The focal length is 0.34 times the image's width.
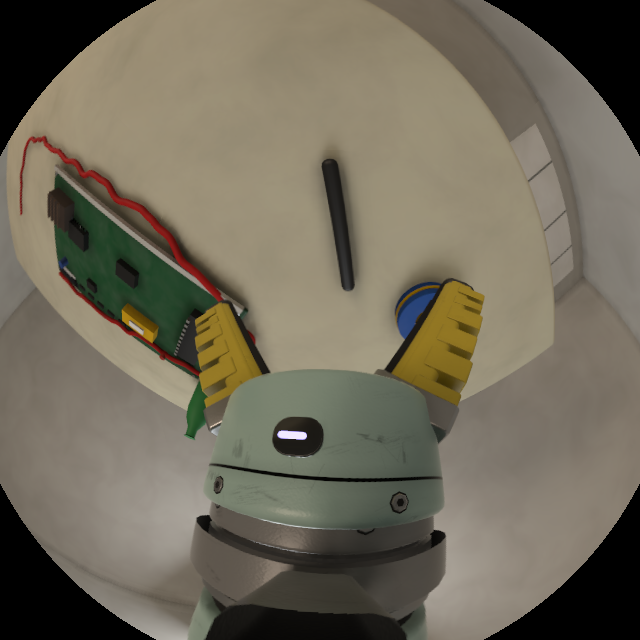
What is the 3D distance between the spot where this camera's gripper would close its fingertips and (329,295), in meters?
0.195

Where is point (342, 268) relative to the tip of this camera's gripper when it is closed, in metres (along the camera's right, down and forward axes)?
(0.019, -0.058, 0.143)

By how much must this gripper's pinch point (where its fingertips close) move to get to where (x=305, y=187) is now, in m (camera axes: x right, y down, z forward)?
(-0.025, -0.144, 0.095)

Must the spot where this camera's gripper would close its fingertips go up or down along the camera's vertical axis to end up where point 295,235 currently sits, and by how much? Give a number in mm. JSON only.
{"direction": "up", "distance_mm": 99}

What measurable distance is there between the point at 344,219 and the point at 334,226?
0.014 m

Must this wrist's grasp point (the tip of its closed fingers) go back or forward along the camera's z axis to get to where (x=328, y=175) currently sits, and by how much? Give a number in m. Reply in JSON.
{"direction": "forward", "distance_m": 0.070}

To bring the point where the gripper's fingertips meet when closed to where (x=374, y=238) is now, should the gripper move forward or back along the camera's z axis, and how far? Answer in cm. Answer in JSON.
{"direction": "forward", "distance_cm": 13.0}

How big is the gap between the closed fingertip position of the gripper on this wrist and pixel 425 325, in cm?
5.3

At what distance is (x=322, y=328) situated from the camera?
1.165 feet

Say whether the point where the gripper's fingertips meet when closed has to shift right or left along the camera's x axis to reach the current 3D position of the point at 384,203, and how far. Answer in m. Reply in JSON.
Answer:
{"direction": "right", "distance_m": 0.066}

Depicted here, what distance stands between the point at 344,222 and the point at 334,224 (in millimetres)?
11

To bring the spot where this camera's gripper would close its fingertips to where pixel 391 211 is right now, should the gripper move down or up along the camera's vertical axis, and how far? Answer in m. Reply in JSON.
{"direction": "up", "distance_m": 0.121}

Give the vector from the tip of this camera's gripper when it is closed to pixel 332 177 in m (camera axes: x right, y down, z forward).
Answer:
(0.005, -0.140, 0.071)

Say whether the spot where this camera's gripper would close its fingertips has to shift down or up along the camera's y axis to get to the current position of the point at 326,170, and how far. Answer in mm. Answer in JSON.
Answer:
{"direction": "up", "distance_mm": 147}

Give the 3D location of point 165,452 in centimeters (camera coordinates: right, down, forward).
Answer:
(-149.9, 128.5, 144.2)

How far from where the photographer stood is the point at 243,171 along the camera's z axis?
0.200m

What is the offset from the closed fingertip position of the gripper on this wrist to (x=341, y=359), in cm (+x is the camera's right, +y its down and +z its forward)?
(3.3, 8.1, 28.7)

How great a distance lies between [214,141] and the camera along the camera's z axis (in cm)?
17.1

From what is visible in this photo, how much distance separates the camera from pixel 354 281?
11.01 inches

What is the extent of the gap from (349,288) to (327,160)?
0.160m
